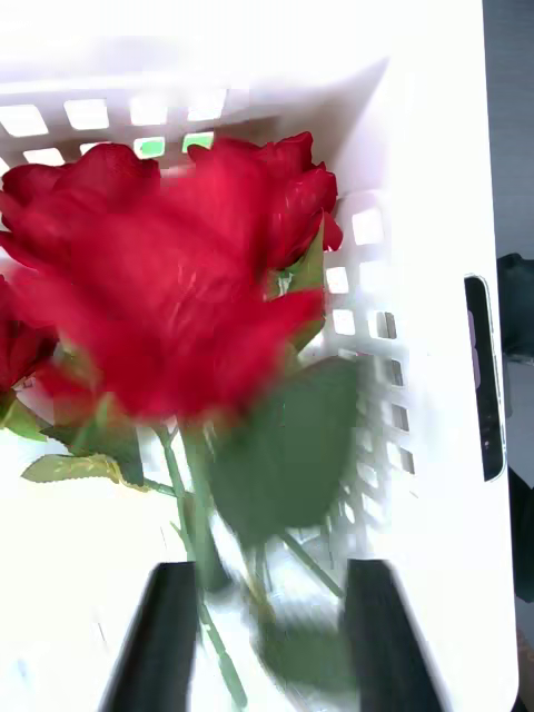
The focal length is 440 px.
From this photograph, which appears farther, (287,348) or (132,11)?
(287,348)

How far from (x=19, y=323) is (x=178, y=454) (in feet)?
0.38

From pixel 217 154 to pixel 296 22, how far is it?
0.06 m

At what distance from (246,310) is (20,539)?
0.639ft

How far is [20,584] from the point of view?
25.4 centimetres

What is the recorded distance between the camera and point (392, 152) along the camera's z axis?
187 millimetres

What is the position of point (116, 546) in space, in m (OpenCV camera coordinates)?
(-0.089, 0.116, 0.267)

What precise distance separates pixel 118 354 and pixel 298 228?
10.3 centimetres

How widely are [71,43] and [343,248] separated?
0.15 meters

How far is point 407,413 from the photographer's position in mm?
223

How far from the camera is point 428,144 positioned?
0.17 metres

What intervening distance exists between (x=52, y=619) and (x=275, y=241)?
0.26 m

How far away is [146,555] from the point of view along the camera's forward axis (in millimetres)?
272

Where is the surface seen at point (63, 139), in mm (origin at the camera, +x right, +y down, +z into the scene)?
(-86, -95, 190)

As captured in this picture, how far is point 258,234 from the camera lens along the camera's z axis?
198 mm

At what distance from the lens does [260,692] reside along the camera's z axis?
27.2 centimetres

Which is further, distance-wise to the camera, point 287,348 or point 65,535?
point 65,535

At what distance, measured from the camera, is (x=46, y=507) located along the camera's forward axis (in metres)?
0.25

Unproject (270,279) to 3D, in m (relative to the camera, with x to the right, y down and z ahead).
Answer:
(0.005, -0.039, 0.222)

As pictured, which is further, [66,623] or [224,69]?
[66,623]

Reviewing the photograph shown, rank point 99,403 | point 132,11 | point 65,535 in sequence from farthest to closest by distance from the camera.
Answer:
point 65,535 > point 99,403 > point 132,11

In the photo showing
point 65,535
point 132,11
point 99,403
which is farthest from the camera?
point 65,535

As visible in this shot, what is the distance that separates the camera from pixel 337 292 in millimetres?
255
